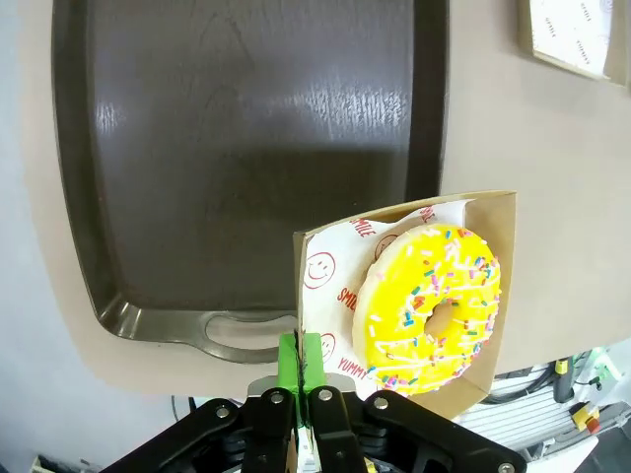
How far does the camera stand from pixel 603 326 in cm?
37.6

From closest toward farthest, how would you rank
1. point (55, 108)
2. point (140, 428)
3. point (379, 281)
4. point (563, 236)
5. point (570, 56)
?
point (379, 281) < point (55, 108) < point (570, 56) < point (563, 236) < point (140, 428)

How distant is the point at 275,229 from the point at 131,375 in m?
0.238

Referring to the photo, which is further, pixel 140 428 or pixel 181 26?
pixel 140 428

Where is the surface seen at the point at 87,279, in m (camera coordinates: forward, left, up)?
(0.260, 0.193, -0.033)

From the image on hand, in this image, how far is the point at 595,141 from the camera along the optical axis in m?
0.269

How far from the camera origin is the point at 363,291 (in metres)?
0.155

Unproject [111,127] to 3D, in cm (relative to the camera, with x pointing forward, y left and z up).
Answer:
(23.5, 15.6, 8.7)

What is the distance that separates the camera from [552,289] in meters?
0.334

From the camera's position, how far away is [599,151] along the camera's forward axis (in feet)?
0.895

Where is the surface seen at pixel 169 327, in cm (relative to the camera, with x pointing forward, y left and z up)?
(29.5, 13.0, -7.7)

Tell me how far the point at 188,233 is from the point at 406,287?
0.612ft

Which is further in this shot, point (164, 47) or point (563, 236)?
point (563, 236)

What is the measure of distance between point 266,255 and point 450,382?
0.556 ft

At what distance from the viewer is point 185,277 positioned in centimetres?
29.0

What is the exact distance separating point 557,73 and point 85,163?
0.409 metres

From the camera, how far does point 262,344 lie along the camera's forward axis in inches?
12.59

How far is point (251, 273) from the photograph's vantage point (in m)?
0.292

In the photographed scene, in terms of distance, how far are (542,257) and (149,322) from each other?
1.278 feet

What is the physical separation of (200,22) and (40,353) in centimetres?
171.9

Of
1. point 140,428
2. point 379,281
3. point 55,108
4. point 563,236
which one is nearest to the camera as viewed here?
point 379,281

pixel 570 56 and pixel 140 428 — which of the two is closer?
pixel 570 56

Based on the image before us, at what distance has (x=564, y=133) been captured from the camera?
0.264m
